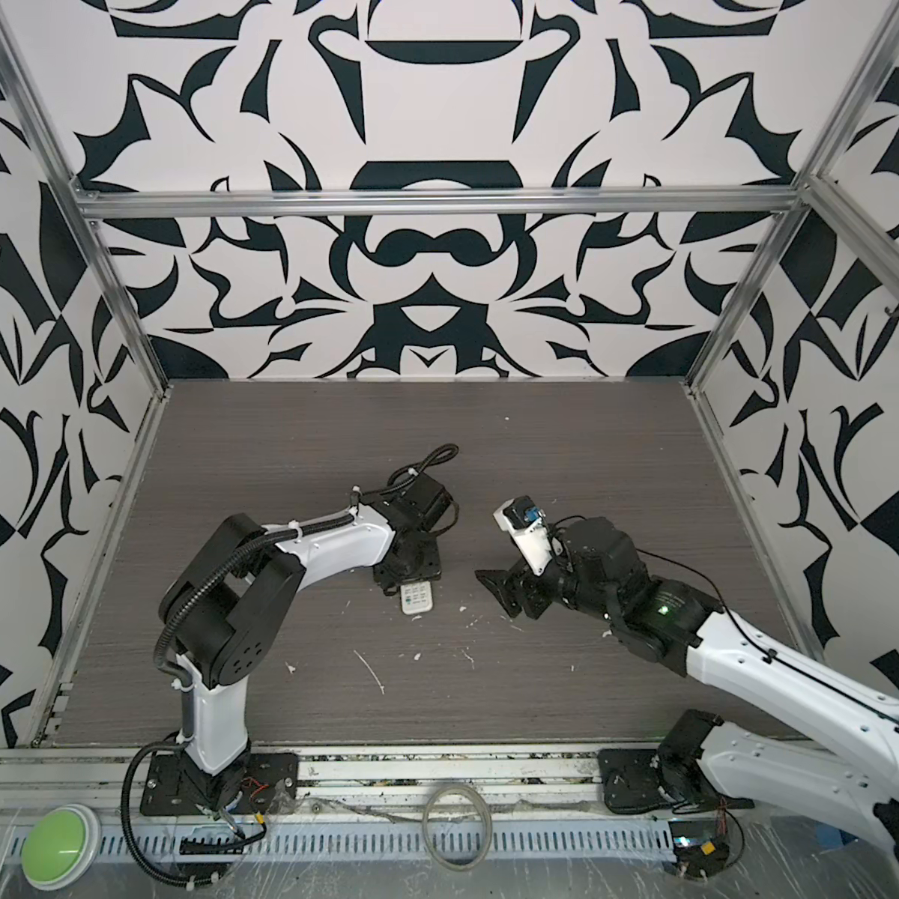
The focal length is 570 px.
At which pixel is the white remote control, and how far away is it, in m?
(416, 600), 0.897 m
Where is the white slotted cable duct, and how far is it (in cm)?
(283, 845), 71.3 cm
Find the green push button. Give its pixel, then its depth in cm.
(61, 844), 71.5 cm
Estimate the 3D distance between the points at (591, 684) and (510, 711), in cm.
13.1
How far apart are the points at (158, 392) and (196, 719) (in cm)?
85.2
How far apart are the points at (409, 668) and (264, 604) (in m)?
0.44
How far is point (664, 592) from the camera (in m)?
0.59
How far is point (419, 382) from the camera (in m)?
1.25
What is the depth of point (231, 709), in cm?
59.7
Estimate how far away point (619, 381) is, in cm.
126.8
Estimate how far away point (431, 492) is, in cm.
76.6
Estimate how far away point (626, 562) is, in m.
0.59
